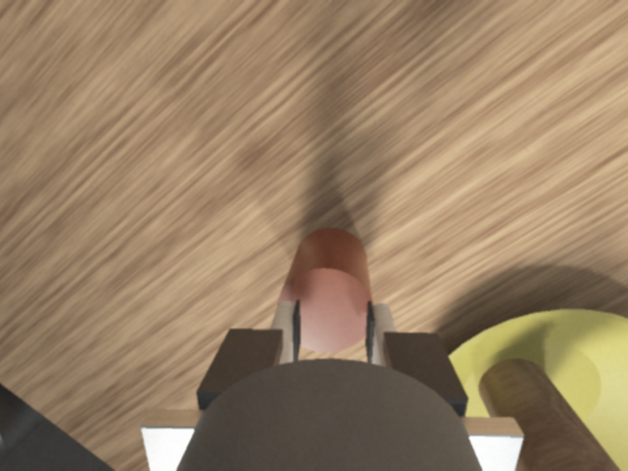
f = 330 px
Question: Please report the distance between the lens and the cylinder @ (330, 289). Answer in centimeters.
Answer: 15.3 cm

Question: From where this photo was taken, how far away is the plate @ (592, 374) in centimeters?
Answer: 21.9 cm

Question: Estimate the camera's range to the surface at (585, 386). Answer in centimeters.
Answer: 22.2 cm

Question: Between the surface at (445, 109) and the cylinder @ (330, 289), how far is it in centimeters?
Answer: 11.7 cm

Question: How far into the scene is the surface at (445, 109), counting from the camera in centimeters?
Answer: 17.6 cm

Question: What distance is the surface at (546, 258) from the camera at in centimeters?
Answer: 19.8 cm

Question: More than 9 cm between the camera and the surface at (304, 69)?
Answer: yep

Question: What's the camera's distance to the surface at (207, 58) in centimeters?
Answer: 18.1 cm

